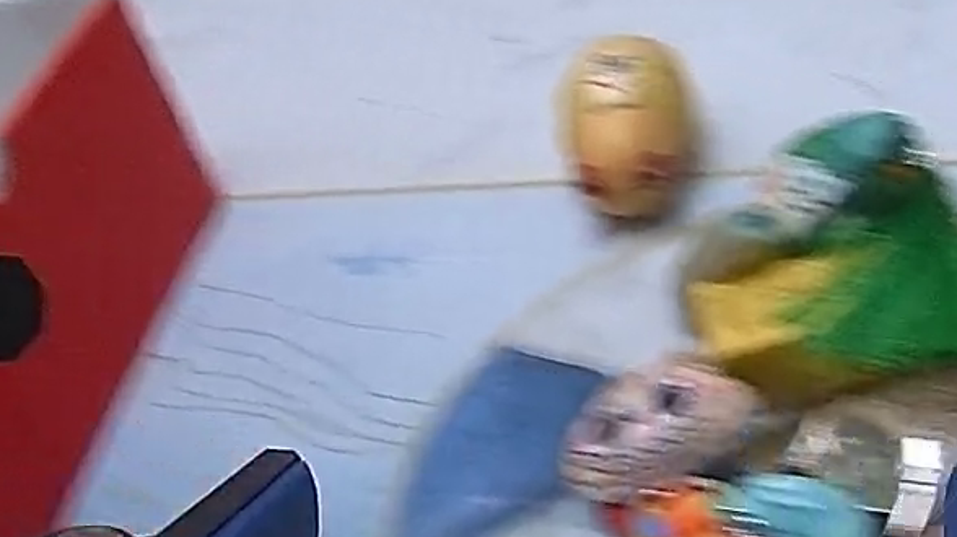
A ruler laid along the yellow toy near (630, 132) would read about 6.7 centimeters.
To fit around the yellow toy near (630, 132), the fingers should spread 4.6 centimeters.
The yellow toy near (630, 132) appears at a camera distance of 41.1 centimeters.
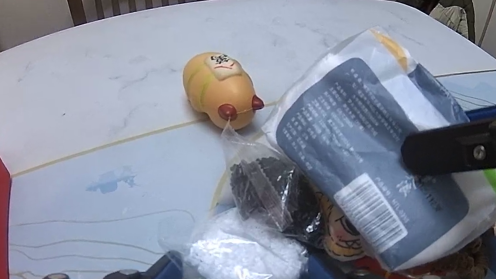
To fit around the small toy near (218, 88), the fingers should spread 4.6 centimeters.
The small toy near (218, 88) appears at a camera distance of 21.7 centimeters.
